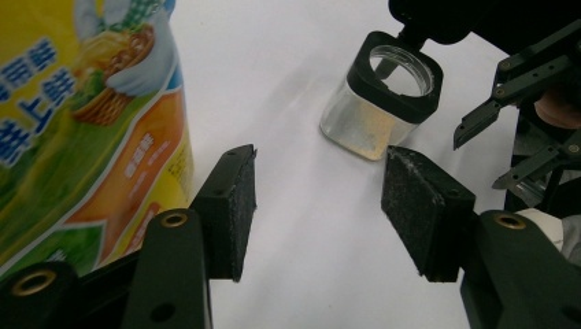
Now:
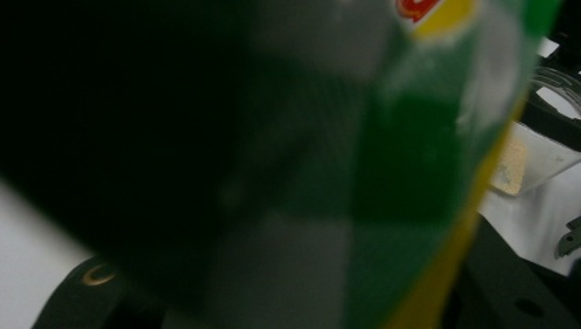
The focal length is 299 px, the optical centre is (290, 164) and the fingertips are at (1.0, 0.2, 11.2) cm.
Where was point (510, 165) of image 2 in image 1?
[377, 133]
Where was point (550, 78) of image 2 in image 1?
[400, 56]
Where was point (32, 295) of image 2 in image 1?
out of view
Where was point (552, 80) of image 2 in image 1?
[402, 57]
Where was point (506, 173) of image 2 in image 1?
[373, 141]
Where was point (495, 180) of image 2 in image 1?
[362, 148]
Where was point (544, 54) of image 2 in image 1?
[394, 32]
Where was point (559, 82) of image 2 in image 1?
[406, 59]
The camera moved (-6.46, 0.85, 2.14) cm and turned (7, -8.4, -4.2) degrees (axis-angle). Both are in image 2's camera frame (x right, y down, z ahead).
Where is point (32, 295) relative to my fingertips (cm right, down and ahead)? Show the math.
Same point in image 1: out of view, so can't triangulate
Depth ≈ 15.3 cm
Right of the camera ≈ -13.4 cm
Down from the camera ≈ 6.8 cm
Offset = (right, down, depth) - fingertips = (-13.4, 6.8, 15.3) - (1.0, 0.2, 11.2) = (-14.4, 6.6, 4.1) cm
Would the fingertips close on that exact spot? no
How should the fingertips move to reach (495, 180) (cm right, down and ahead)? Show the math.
Same point in image 1: (362, 148)
Lens distortion: small
Corrected for the turn = (362, 148) rotated by (-7, 8.4, 4.2) degrees = (410, 192)
Disparity in x = 410 - 495 = -85 px
Pixels from centre = 410 - 290 = 120 px
Depth = (focal length × move right - pixels from centre × move ahead) / disparity = (299 × (-6.46) - 120 × 2.14) / (-85) = (-1931.54 - 256.8) / (-85) = -2188.34 / (-85) = 25.7 cm
Right of the camera ≈ 17.8 cm
Down from the camera ≈ 1.4 cm
Offset = (right, down, depth) - fingertips = (17.8, 1.4, 25.7) - (1.0, 0.2, 11.2) = (16.8, 1.2, 14.5) cm
Would the fingertips close on that exact spot? no
